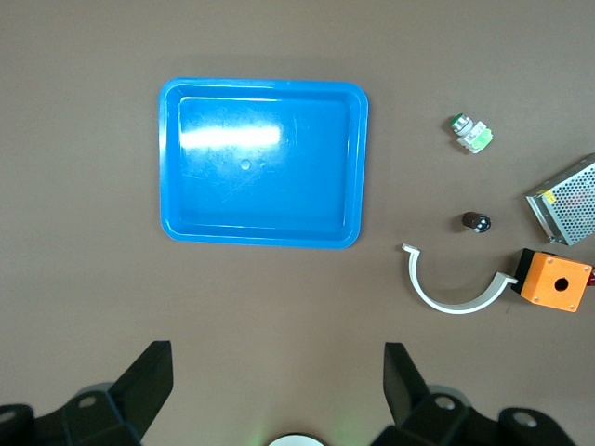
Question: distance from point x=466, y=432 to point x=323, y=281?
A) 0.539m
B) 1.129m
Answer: A

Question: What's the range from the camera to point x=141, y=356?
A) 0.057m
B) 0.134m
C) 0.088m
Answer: B

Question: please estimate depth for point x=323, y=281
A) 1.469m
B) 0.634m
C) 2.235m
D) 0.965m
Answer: B

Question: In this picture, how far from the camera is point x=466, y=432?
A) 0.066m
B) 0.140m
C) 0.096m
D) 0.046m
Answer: C

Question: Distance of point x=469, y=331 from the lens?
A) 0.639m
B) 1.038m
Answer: A

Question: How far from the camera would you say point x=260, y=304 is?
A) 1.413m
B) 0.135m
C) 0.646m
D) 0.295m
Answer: C

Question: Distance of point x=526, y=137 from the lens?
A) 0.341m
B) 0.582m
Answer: B

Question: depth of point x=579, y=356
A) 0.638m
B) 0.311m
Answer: A

